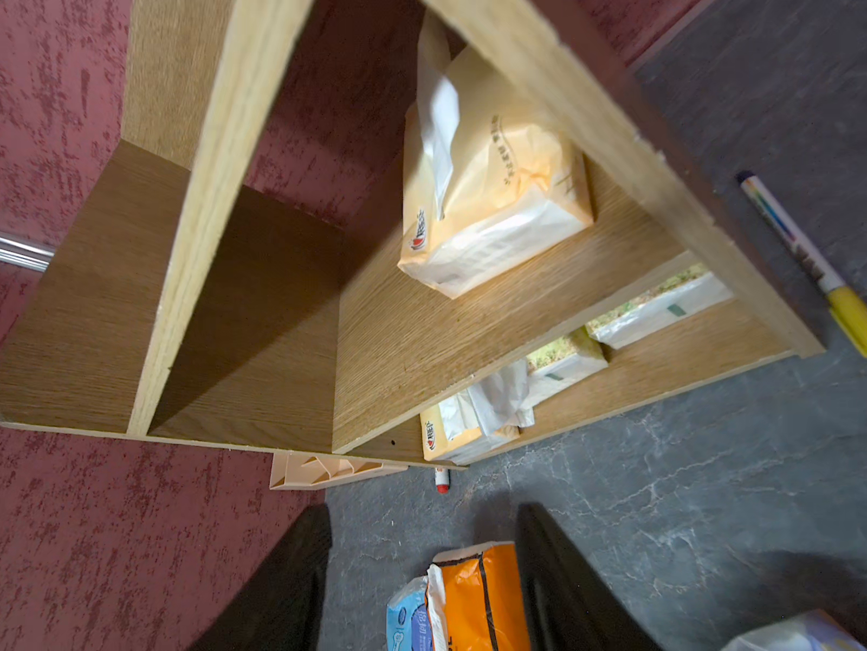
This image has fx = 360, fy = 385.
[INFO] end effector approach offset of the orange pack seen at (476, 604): 99 mm
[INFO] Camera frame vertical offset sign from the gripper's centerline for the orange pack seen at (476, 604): Down
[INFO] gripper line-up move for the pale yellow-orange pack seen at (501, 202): Right by 37 mm; up by 58 mm
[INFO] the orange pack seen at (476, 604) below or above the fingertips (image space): Below
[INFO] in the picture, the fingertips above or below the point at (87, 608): Above
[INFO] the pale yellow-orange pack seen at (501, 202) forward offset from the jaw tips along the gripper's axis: 107 mm
